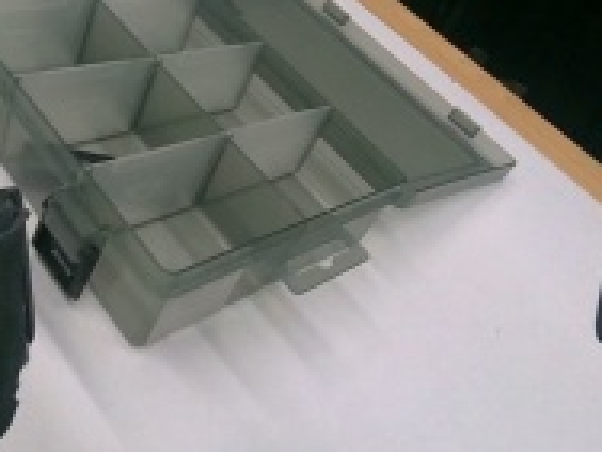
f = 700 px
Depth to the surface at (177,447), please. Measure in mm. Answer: approximately 216 millimeters
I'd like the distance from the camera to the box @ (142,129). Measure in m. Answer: approximately 0.298 meters
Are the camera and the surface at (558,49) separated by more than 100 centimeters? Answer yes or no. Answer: yes
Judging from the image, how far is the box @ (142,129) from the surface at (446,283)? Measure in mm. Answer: approximately 154 millimeters
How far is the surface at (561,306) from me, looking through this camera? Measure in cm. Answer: approximately 35.3 centimeters
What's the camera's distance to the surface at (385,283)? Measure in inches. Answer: approximately 12.1 inches
